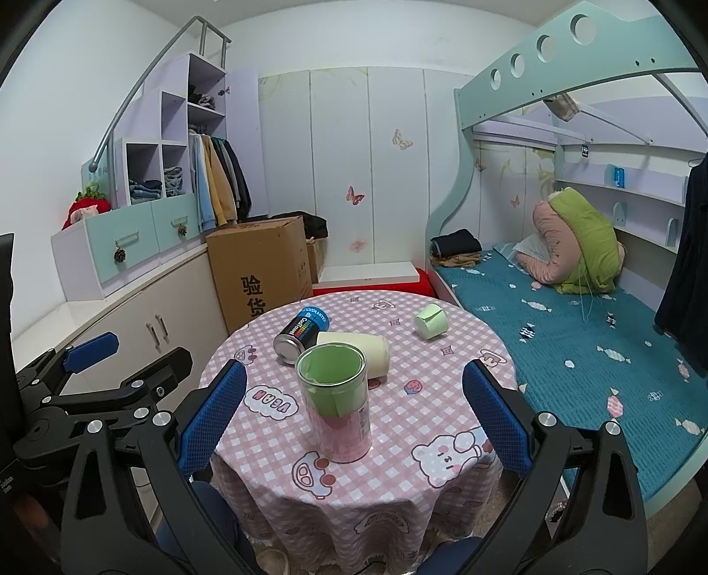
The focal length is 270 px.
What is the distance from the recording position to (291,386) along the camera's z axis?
0.411 m

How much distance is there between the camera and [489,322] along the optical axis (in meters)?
1.046

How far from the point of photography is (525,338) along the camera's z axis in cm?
89.4

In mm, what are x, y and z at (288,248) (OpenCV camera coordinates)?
(-300, -177, 1210)

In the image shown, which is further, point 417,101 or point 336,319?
point 417,101

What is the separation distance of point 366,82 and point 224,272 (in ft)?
5.062

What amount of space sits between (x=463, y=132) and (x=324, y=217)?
1.170 m

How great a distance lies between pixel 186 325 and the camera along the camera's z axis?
3.420 ft

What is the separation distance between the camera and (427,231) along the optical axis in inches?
73.43

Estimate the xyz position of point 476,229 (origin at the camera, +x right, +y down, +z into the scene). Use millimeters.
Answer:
(910, -428, 1858)

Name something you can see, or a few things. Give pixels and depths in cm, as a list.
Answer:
- bed (576,350): 75.7 cm

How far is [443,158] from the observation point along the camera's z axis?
1681mm

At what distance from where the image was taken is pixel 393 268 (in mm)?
1837

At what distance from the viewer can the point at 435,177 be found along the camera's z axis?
5.703 feet

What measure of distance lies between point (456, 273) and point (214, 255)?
1.349 m

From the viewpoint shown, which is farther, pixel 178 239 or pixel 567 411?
pixel 178 239

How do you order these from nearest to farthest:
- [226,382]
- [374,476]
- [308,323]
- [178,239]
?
[226,382] < [374,476] < [308,323] < [178,239]

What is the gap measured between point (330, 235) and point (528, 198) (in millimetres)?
1568
